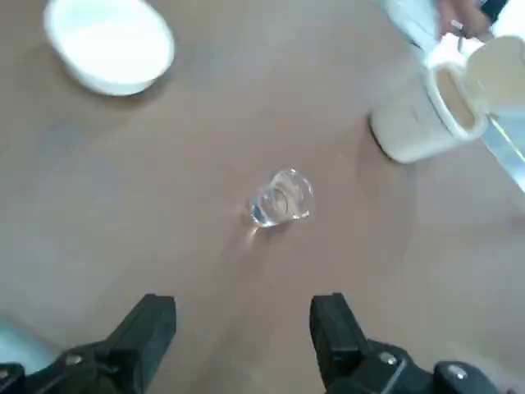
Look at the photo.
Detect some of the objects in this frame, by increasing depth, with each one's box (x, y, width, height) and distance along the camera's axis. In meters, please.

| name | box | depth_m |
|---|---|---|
| white bowl | [43, 0, 133, 96] | 0.372 |
| clear glass cup | [250, 168, 63, 59] | 0.448 |
| white canister | [371, 37, 154, 126] | 0.530 |

